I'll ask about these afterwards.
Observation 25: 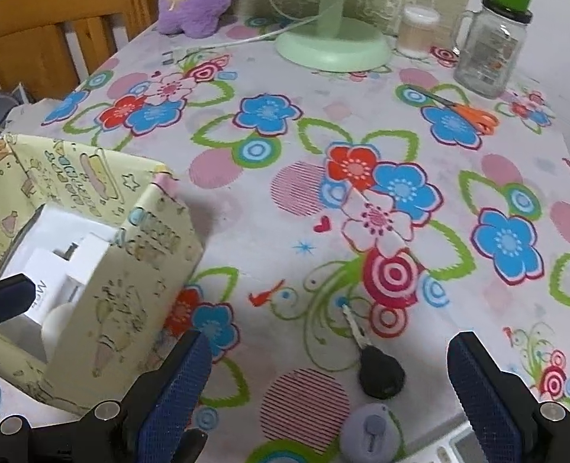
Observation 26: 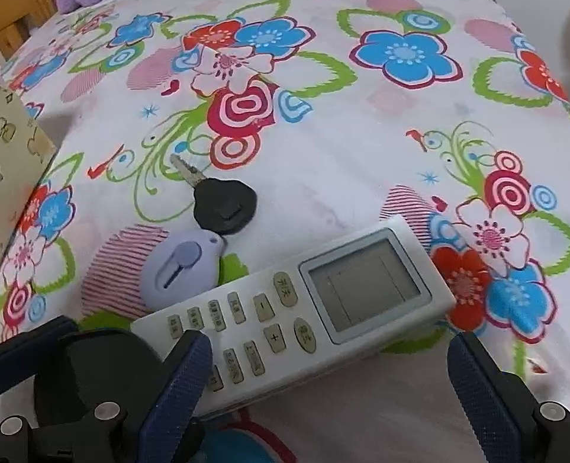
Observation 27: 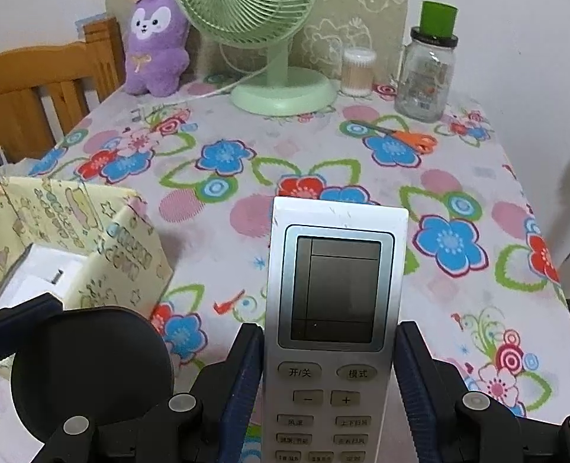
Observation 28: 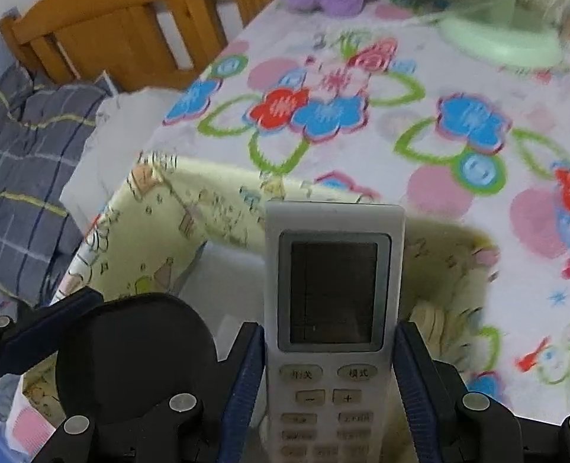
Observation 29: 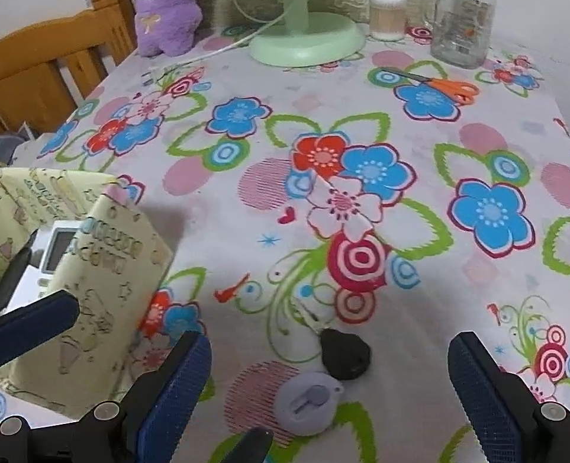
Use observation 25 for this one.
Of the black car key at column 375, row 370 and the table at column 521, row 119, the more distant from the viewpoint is the table.
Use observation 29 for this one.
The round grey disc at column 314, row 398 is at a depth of 0.204 m.
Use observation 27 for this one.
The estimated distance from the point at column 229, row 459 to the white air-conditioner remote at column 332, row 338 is 0.054 m.
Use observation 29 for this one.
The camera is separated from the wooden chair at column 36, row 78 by 0.732 m.
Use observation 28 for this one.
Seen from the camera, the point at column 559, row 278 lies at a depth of 0.207 m.
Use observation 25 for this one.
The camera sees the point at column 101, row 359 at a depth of 0.174 m.
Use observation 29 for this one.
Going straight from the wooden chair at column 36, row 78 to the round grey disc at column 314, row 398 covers 0.994 m.
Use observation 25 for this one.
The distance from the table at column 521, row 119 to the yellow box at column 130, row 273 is 0.495 m.
